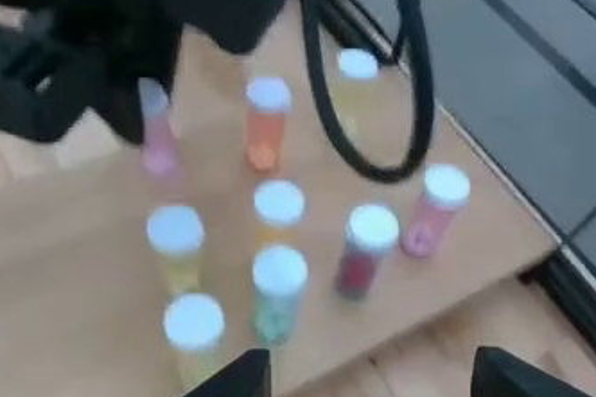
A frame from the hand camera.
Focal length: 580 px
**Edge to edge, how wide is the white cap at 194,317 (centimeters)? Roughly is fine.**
Side to side, the width of the white cap at 194,317 is about 3 cm.

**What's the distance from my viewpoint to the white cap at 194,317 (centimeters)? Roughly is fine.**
The range from the camera to the white cap at 194,317 is 26 cm.

